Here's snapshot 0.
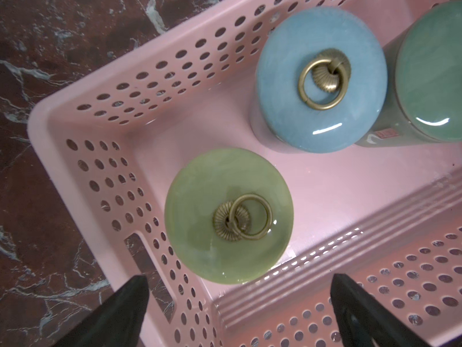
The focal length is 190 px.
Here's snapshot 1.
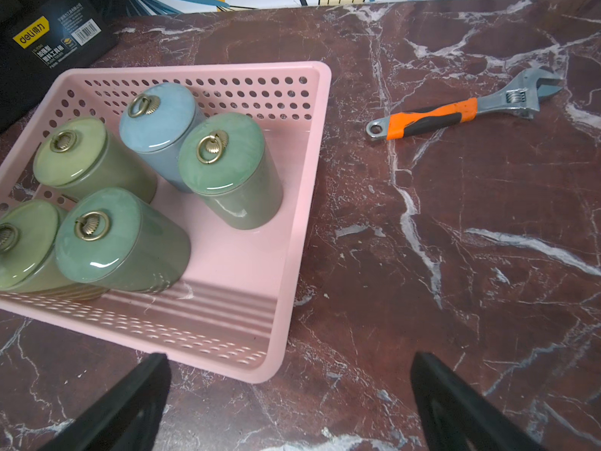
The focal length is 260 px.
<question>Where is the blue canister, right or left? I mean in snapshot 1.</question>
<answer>left</answer>
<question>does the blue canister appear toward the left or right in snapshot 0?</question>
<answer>right</answer>
